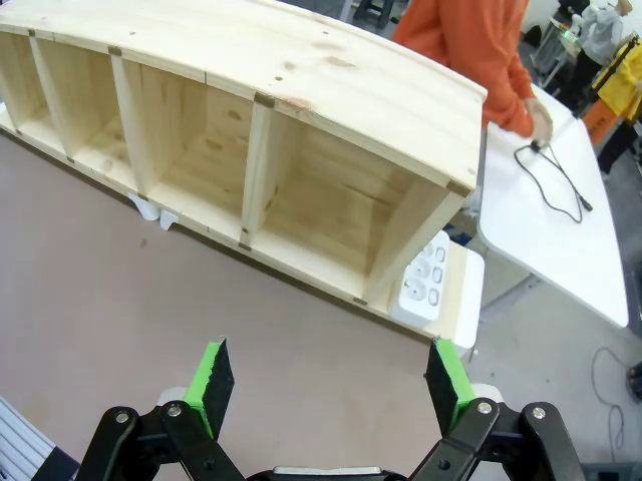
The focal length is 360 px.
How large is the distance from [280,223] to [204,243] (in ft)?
0.457

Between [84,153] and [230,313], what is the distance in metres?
0.388

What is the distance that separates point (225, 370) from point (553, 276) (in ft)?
2.968

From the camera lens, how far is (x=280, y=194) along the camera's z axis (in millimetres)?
585

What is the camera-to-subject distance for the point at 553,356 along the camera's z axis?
174.1 cm

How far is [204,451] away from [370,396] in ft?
1.623

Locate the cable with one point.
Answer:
[558, 181]

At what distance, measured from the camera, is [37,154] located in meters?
0.583

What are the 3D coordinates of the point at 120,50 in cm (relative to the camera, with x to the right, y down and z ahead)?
(-21.5, -21.3, 30.5)

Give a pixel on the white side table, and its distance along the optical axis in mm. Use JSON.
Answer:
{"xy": [543, 242], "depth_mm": 839}

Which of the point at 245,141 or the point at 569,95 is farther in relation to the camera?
the point at 569,95

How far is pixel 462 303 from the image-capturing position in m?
0.592

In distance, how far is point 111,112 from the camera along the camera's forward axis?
0.577 meters

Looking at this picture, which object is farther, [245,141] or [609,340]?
[609,340]

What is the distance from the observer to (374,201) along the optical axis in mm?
622

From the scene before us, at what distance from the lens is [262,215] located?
0.517 m

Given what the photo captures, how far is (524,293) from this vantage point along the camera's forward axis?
3.188 feet

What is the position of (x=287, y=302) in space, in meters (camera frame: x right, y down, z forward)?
(-0.054, 0.084, 0.574)

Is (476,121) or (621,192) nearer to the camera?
(476,121)
